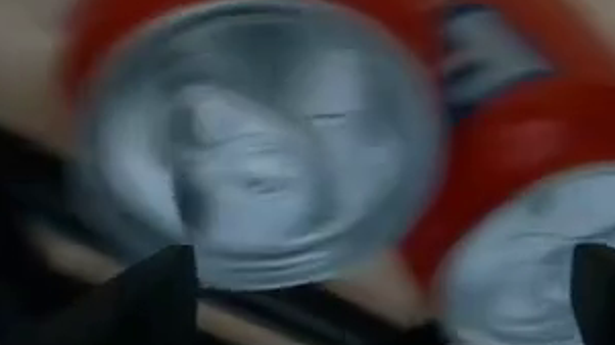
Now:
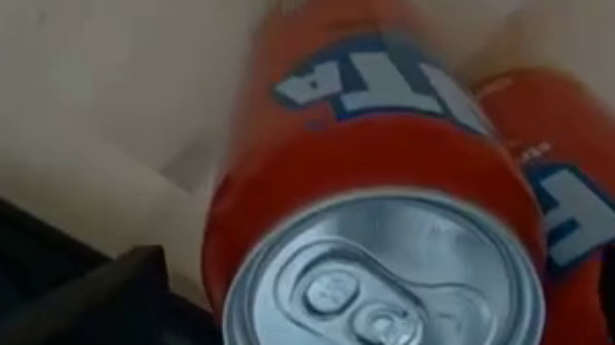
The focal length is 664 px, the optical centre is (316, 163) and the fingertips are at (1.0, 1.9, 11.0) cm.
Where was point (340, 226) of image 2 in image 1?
[215, 50]
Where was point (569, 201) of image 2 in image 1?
[478, 43]
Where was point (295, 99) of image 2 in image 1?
out of view
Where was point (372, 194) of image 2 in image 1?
[250, 3]
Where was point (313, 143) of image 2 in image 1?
out of view
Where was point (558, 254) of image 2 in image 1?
[460, 91]
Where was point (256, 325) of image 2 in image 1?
[119, 162]
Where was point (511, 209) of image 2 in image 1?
[408, 31]
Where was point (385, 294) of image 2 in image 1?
[261, 128]
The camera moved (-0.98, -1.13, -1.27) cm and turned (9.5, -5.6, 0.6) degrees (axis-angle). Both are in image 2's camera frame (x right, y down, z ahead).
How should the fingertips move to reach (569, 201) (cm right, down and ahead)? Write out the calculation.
Match in image 1: (478, 43)
Lens distortion: small
Without the rotation = (478, 43) rotated by (-9.5, 5.6, -0.6) degrees = (545, 151)
Shift in y = 151 − 201 = -50 px
Pixels from centre = 151 − 163 = -12 px
Depth = (focal length × move down − pixels from centre × move ahead) / shift = (664 × (-1.13) − (-12) × (-1.27)) / (-50) = (-750.32 − 15.24) / (-50) = -765.56 / (-50) = 15.3 cm
Right of the camera = (x − centre x) × depth / focal length = (569 − 316) × 15.3 / 664 = 5.8 cm
Down from the camera = (y − centre y) × depth / focal length = (201 − 163) × 15.3 / 664 = 0.9 cm
Offset = (right, down, depth) − fingertips = (5.8, 0.9, 15.3) − (1.0, 1.9, 11.0) = (4.8, -1.0, 4.3) cm
Is that point where the fingertips would close? no
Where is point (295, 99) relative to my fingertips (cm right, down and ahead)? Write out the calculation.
Match in image 1: out of view, so can't triangulate
Depth by eye ≈ 12.9 cm
Right of the camera = (x − centre x) × depth / focal length = (295 − 316) × 12.9 / 664 = -0.4 cm
Down from the camera = (y − centre y) × depth / focal length = (99 − 163) × 12.9 / 664 = -1.2 cm
Offset = (right, down, depth) − fingertips = (-0.4, -1.2, 12.9) − (1.0, 1.9, 11.0) = (-1.4, -3.1, 1.9) cm
Is that point where the fingertips would close? no
